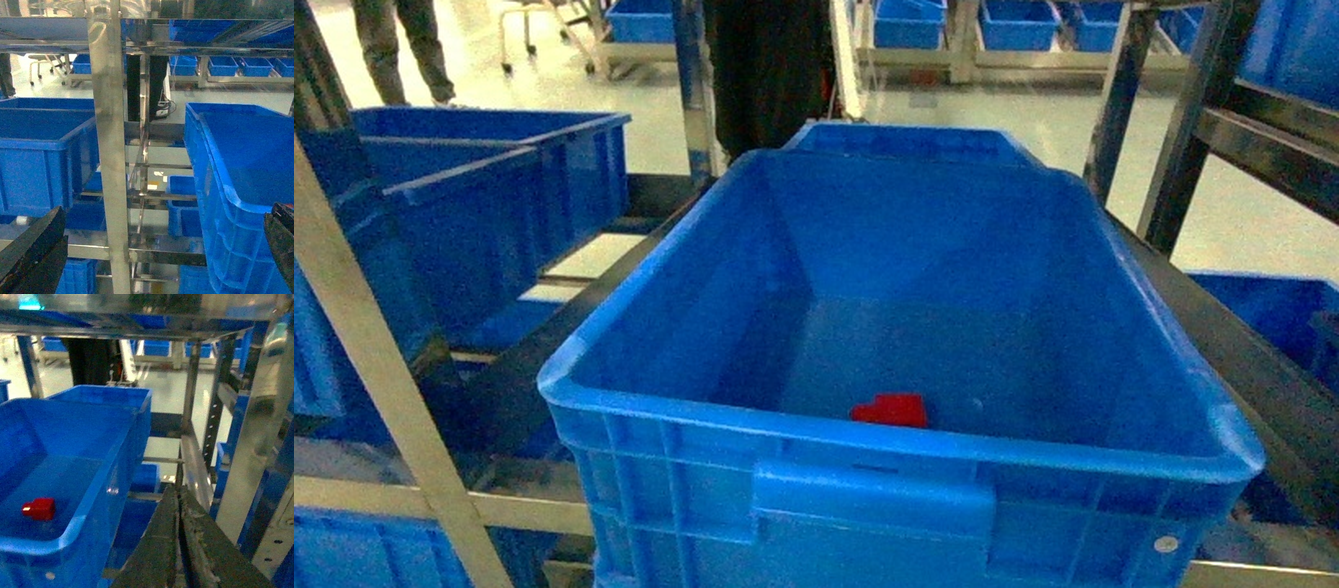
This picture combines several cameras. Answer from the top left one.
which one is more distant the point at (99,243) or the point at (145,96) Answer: The point at (145,96), I'd say.
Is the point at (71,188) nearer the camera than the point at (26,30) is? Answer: no
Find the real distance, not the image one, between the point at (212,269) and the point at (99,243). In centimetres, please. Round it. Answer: Somewhere around 21 cm.
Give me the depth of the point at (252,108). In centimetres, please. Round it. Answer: It's about 105 cm away.
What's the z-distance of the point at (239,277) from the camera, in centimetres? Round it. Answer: Somewhere near 33 cm.
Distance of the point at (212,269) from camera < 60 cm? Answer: yes
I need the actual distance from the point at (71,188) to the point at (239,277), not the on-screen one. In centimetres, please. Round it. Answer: Close to 35 cm.
